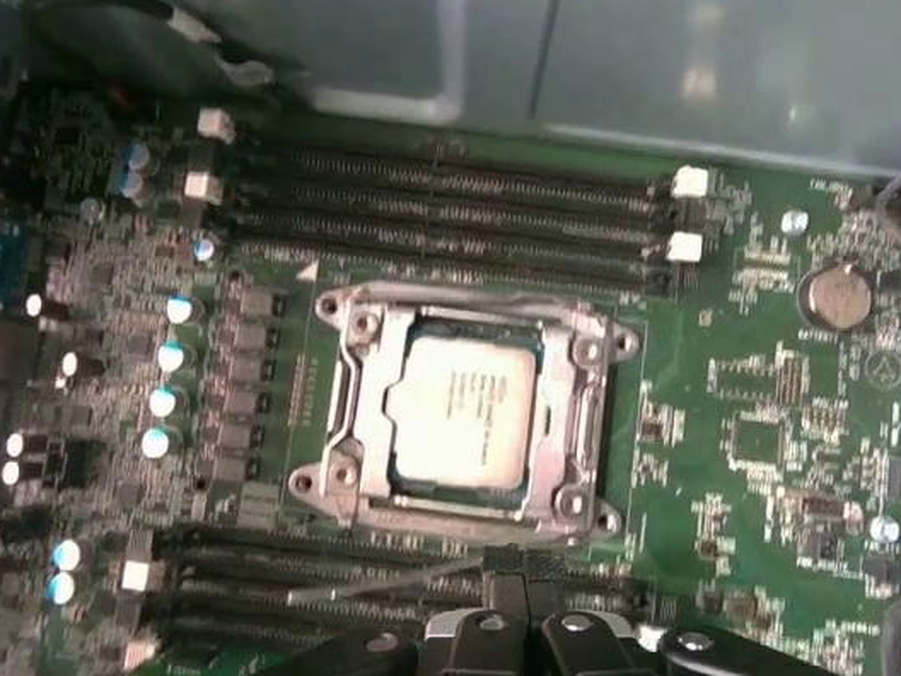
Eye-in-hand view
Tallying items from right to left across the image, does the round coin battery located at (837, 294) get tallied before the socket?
yes

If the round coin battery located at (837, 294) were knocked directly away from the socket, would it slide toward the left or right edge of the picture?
right

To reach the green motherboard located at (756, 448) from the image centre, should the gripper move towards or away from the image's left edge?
away from

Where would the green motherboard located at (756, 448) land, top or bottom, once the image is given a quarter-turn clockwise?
bottom

